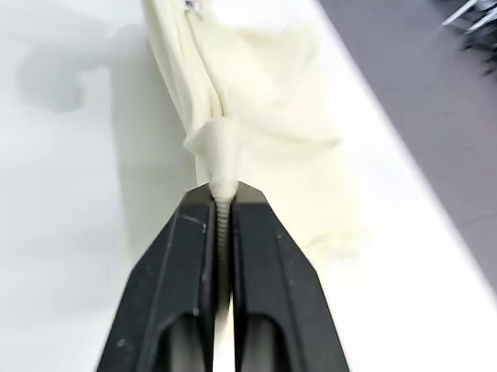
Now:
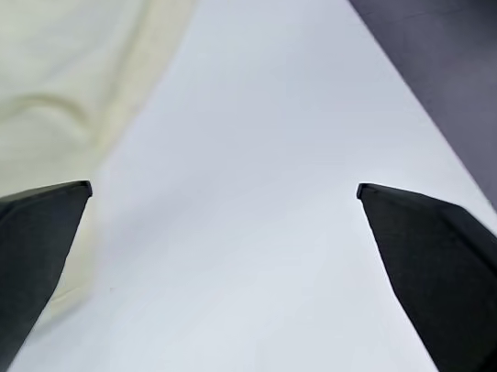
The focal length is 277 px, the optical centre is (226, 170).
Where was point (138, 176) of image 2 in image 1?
[73, 291]
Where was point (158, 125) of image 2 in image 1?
[126, 234]
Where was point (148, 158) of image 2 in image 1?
[96, 270]
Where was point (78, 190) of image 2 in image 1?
on the gripper
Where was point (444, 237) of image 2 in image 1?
on the gripper
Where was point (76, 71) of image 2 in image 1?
[68, 159]
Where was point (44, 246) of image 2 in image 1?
on the gripper
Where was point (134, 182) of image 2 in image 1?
[65, 298]
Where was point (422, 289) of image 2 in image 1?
on the gripper
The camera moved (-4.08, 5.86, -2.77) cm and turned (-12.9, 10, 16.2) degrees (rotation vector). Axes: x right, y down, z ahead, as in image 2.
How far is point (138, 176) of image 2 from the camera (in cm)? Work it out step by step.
Same point in image 1: (73, 291)
Lens distortion: small
With the camera's turn undone = (73, 291) rotated by (12.9, -10, -16.2) degrees = (55, 275)
Disparity in y = 275 − 176 = 99 px
Pixels from centre = 275 − 170 = 105 px
Depth = (focal length × move down − pixels from centre × move ahead) / disparity = (277 × 5.86 − 105 × (-2.77)) / 99 = (1623.22 − (-290.85)) / 99 = 1914.07 / 99 = 19.3 cm
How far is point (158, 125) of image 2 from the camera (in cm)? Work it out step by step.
Same point in image 1: (126, 234)
Lens distortion: small
With the camera's turn undone = (126, 234) rotated by (12.9, -10, -16.2) degrees = (87, 207)
Disparity in y = 207 − 125 = 82 px
Pixels from centre = 207 − 170 = 37 px
Depth = (focal length × move down − pixels from centre × move ahead) / disparity = (277 × 5.86 − 37 × (-2.77)) / 82 = (1623.22 − (-102.49)) / 82 = 1725.71 / 82 = 21.0 cm
